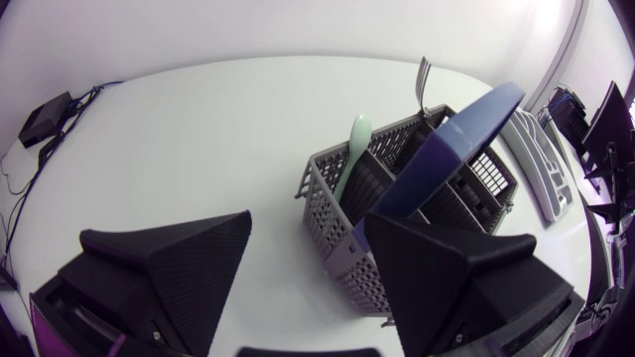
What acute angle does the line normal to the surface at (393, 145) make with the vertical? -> 85 degrees.
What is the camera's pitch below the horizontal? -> 56 degrees.
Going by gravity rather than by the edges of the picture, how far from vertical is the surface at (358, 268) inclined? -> 1 degree.
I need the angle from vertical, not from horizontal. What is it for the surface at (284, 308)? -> 90 degrees.
